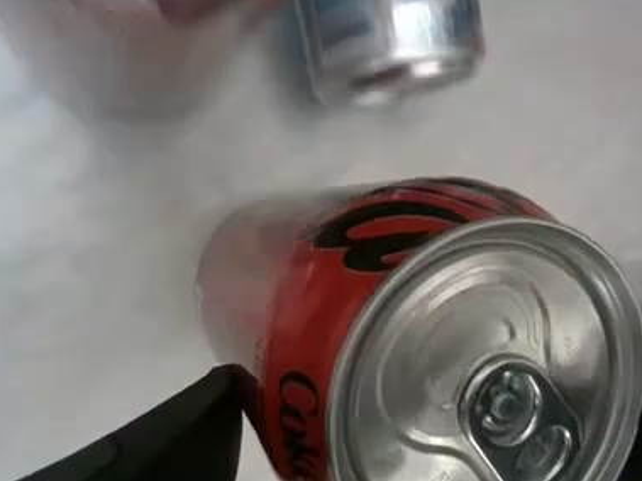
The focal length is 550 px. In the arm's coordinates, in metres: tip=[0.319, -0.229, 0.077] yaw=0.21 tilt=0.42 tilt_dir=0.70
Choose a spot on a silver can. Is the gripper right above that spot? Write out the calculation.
Silver can: at (488, 383)
Spot straight below the gripper: (402, 389)
Offset right in the picture ≈ -0.003 m
Offset up in the picture ≈ 0.012 m
Picture right, in the arm's axes = (cos(yaw), sin(yaw)) = (cos(0.21), sin(0.21)) = (0.978, 0.208)
Picture up, in the arm's axes = (-sin(yaw), cos(yaw)) = (-0.208, 0.978)
Move = offset right * picture right + offset up * picture up = -0.003 * (0.978, 0.208) + 0.012 * (-0.208, 0.978) = (-0.005, 0.011) m
Goal = tip + move = (0.319, -0.229) + (-0.005, 0.011) = (0.314, -0.218) m
Distance to move = sqrt((-0.005)^2 + 0.011^2) = 0.012 m
Lined up (within 0.02 m)? 0.012 < 0.02, so yes
